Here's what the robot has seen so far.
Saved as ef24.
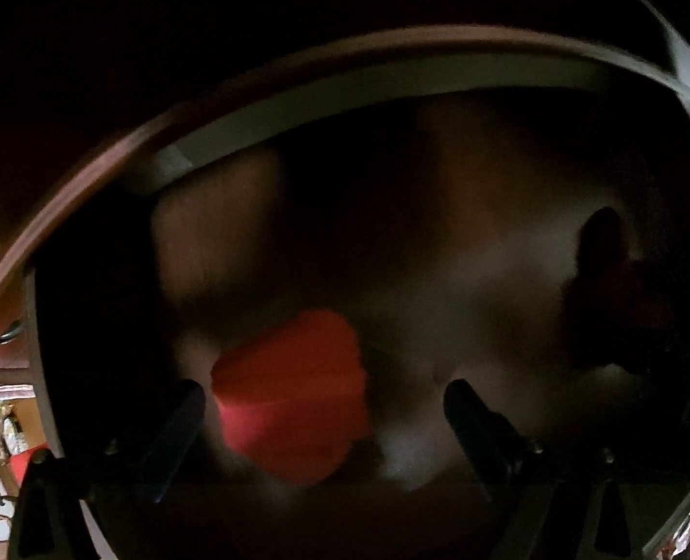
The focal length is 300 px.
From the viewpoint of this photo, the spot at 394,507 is 4.2 inches away.
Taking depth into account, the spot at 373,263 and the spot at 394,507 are 4.5 inches apart.
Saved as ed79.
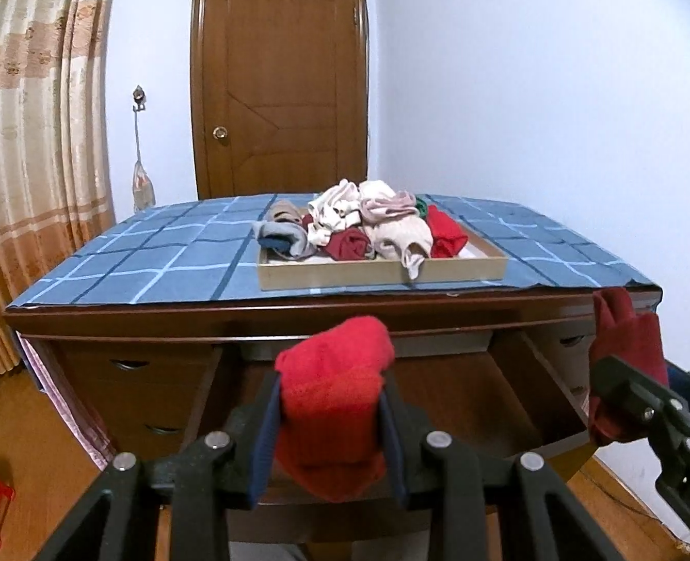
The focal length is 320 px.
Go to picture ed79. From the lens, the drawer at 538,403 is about 13.1 inches away.
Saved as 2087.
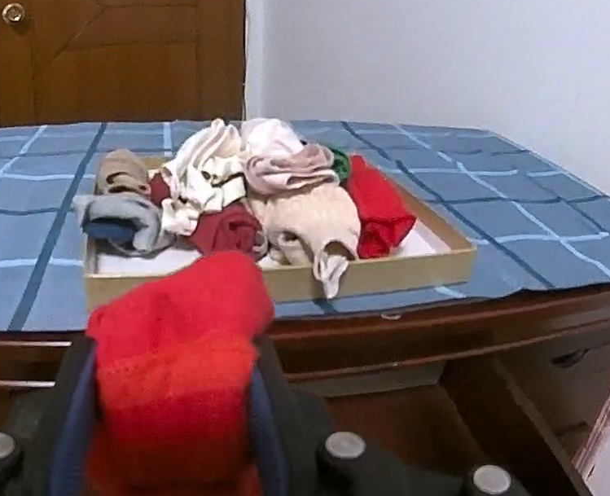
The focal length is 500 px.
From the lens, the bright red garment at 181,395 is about 4.0 inches away.
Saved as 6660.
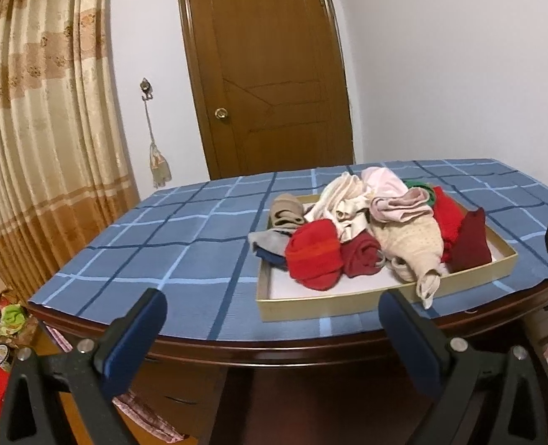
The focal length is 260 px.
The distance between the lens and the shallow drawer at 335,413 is 10.0 inches.
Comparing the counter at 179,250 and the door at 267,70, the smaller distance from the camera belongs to the counter.
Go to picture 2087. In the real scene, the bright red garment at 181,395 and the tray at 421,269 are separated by 12.0 inches, point to point.
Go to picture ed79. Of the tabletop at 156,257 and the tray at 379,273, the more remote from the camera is the tabletop.
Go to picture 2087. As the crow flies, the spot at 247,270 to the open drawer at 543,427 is 14.1 inches.
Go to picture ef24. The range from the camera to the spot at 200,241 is 5.2 inches.
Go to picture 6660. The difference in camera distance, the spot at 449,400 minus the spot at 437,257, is -6.5 inches.
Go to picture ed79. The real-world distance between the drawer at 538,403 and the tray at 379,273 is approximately 10.7 inches.
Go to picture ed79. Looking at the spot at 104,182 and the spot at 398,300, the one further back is the spot at 104,182.
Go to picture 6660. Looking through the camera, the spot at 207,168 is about 54.0 inches away.
